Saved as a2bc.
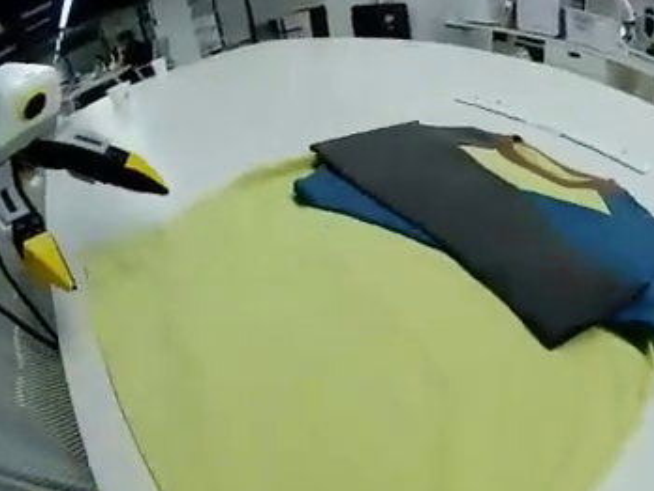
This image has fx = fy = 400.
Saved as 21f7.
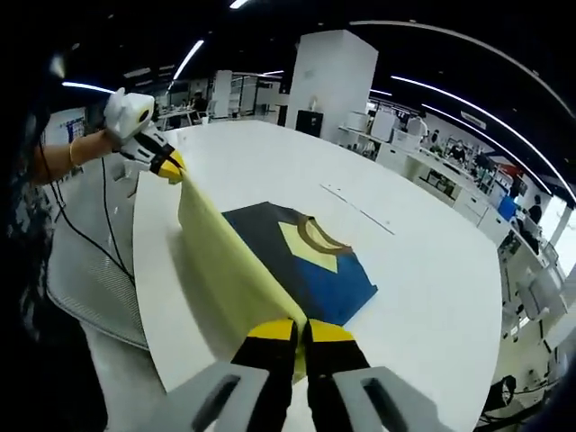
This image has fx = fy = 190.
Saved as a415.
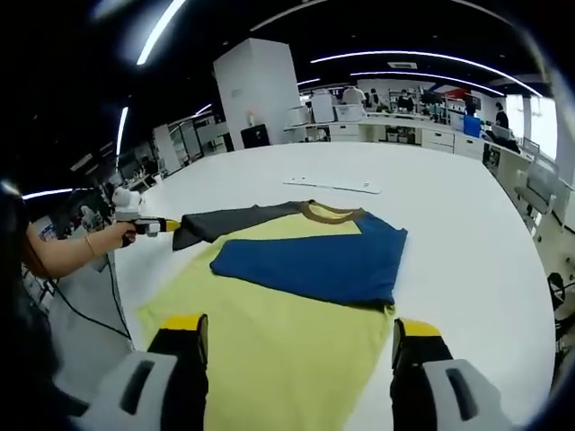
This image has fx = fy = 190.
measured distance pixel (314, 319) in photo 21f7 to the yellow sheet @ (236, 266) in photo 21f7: 16.8cm
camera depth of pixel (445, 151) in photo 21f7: 388.0cm
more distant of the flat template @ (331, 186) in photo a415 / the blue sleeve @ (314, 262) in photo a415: the flat template
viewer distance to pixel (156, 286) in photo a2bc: 26.3cm
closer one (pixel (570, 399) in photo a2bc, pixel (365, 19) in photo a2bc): pixel (570, 399) in photo a2bc
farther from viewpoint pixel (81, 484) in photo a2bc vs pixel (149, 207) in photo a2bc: pixel (149, 207) in photo a2bc
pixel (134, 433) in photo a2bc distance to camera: 16.6cm
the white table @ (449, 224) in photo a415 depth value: 28.9cm
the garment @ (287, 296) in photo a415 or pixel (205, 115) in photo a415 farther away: pixel (205, 115) in photo a415
